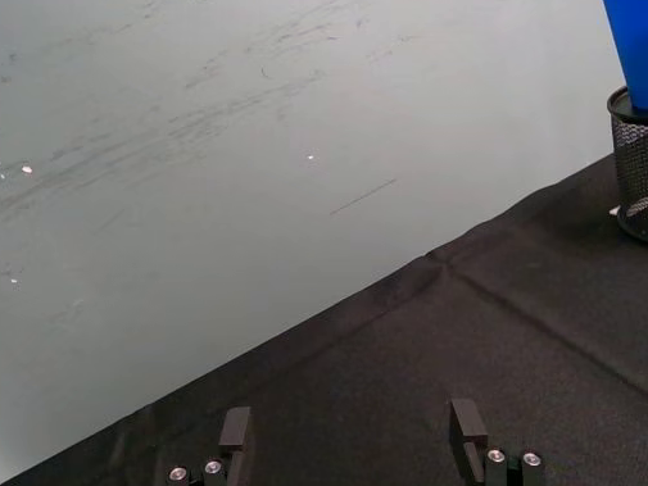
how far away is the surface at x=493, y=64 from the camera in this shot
29.0 inches

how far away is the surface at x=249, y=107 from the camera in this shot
25.2 inches

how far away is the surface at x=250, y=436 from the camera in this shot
6.6 inches

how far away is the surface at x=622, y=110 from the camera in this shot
12.8 inches

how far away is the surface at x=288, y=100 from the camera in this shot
25.7 inches

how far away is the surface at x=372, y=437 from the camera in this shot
11.7 inches

